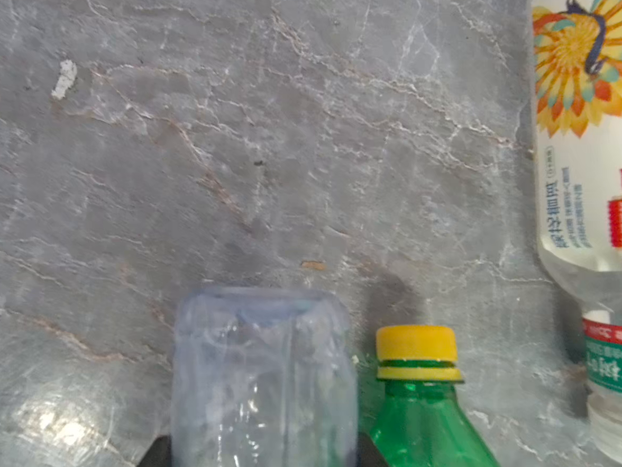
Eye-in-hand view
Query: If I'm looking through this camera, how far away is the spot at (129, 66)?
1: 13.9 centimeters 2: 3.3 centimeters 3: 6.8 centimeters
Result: 1
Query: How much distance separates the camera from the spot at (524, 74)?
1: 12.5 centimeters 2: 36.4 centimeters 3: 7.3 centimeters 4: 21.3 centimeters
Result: 4
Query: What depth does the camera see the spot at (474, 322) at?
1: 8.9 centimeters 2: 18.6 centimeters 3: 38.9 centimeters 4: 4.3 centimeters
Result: 2
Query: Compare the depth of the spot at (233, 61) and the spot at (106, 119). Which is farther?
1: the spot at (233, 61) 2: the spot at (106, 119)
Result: 1
